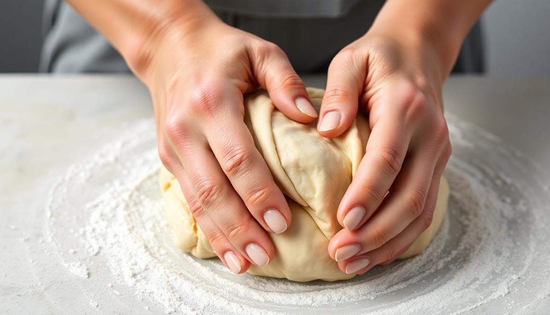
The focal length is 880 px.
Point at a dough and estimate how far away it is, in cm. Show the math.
Pixel: (302, 189)
Edges: (166, 202), (443, 181)
Size in the image = sqrt((443 - 166)^2 + (202 - 181)^2) = 278 px
Real size ≈ 18.0 cm
Distance from the camera = focal length * real size / size in the image = 880 * 18.0 / 278 = 57.0 cm
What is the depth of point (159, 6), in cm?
64.7
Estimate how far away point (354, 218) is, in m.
0.537
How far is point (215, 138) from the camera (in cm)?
55.1
